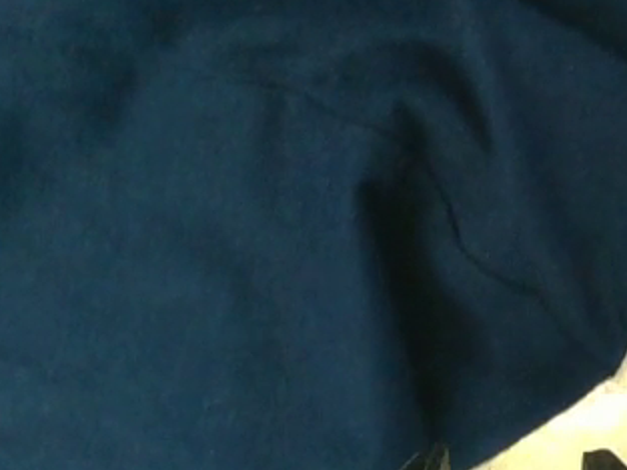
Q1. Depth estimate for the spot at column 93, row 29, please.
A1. around 0.165 meters

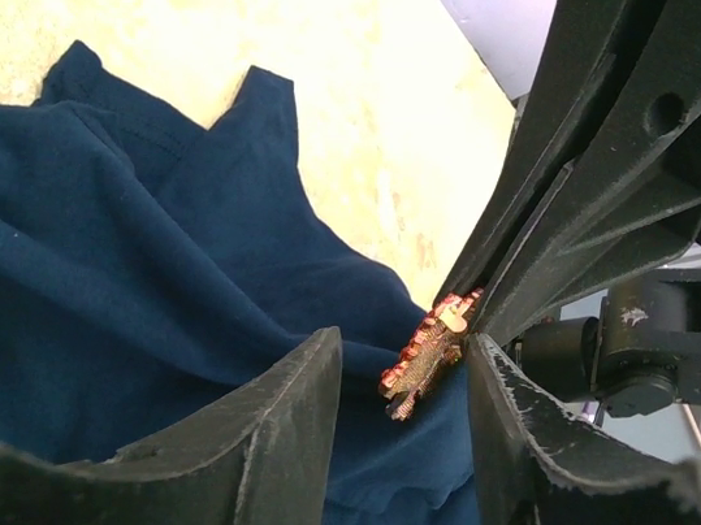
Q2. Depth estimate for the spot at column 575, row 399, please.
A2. around 0.386 meters

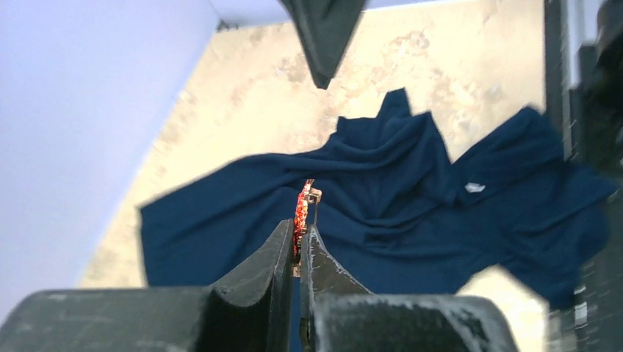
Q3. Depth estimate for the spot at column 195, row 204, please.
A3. around 0.546 meters

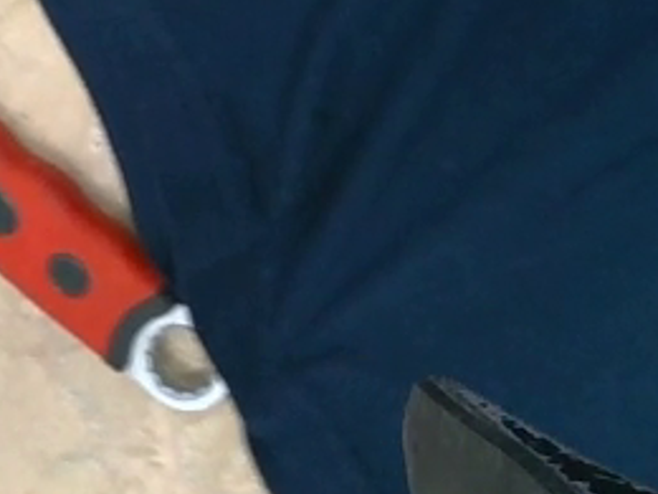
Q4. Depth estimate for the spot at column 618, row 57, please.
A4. around 0.267 meters

